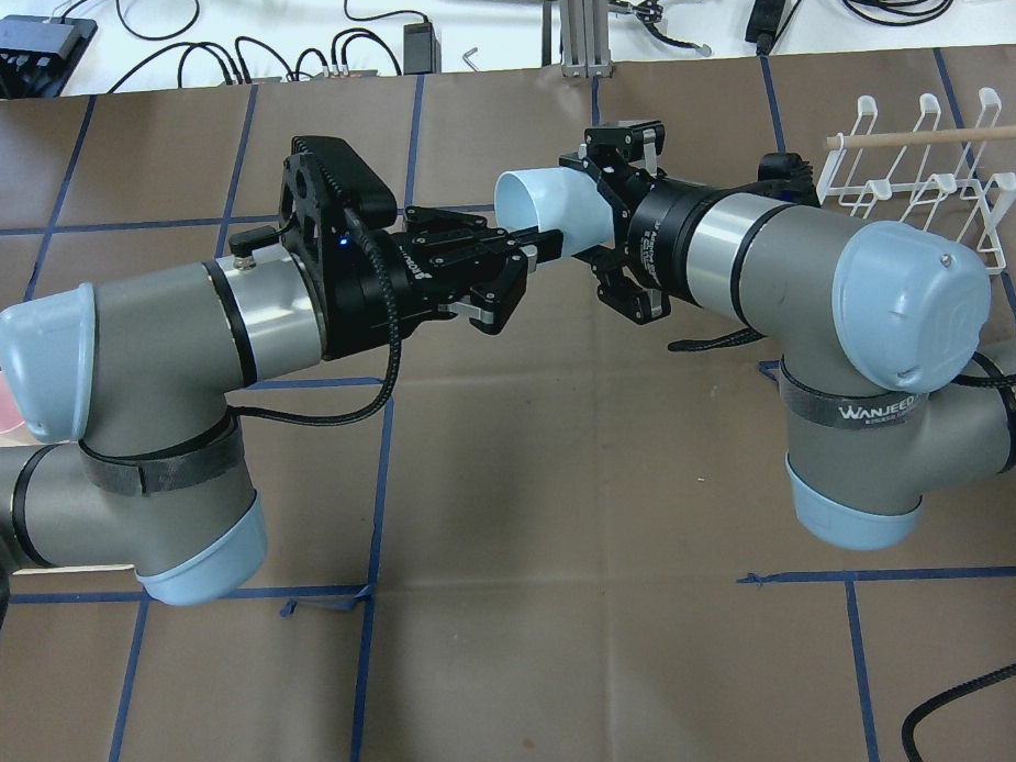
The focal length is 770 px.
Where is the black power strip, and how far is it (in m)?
(766, 11), 1.202 m
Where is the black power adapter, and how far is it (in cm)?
(421, 49), 120.5 cm
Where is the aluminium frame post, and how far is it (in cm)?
(583, 37), 100.6 cm
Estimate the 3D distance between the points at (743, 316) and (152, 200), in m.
0.92
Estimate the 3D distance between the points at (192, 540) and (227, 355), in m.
0.11
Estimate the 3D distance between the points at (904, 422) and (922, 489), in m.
0.05
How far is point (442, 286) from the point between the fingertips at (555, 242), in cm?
11.1
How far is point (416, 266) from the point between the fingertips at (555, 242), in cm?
11.2
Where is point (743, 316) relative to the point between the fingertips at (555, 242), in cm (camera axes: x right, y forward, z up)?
11.1, -12.5, -6.5
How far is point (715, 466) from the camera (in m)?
0.83
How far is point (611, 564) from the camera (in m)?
0.79
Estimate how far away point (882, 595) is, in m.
0.77
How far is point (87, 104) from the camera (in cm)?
110.5
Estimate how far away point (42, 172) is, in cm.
105.9
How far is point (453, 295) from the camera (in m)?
0.48
